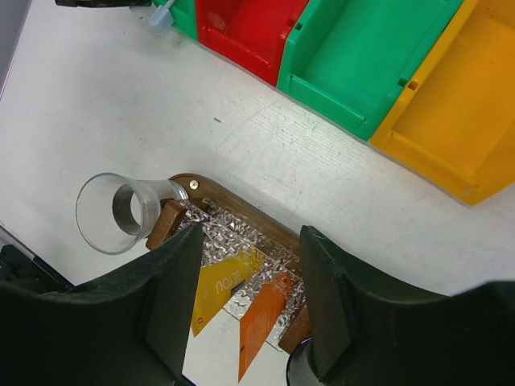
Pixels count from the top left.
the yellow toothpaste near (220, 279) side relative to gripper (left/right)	left
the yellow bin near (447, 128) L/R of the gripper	right
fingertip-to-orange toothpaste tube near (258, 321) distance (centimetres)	12
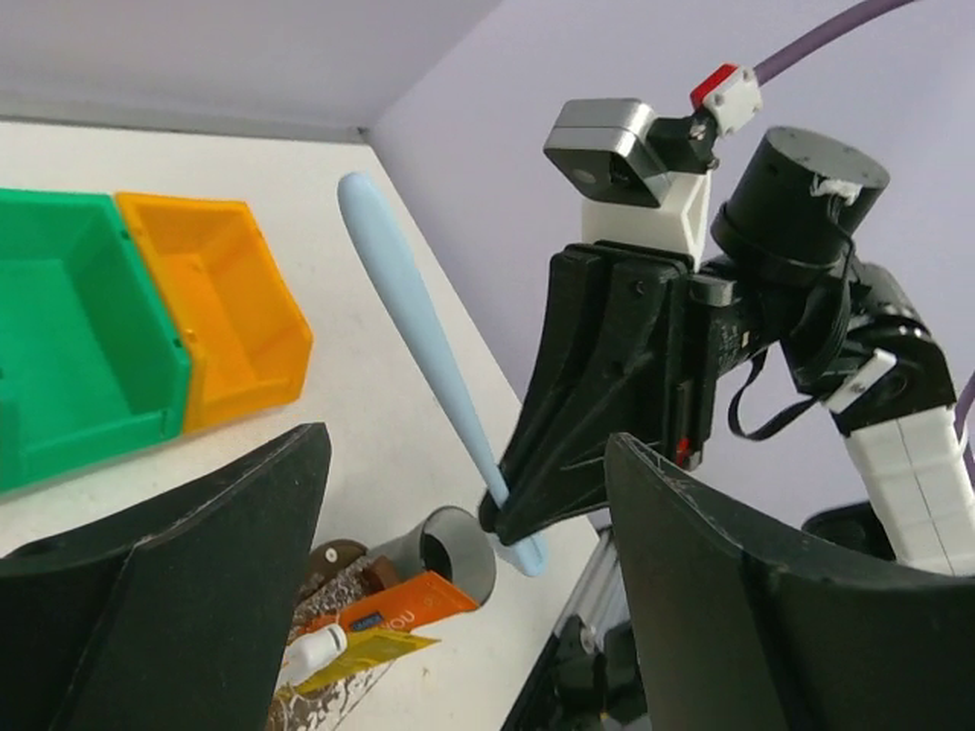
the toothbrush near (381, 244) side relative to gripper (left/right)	left
